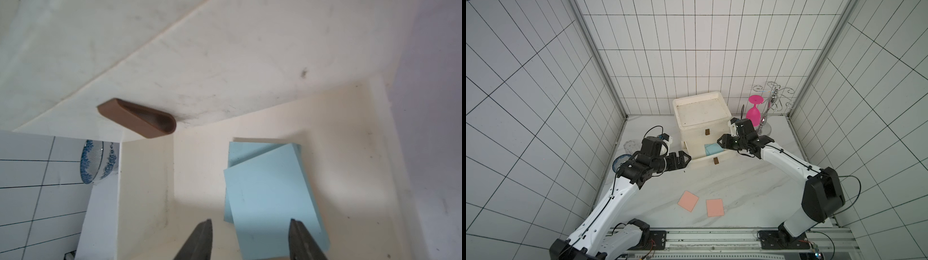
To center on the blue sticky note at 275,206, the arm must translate right.
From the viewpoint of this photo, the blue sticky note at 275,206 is sixteen centimetres away.
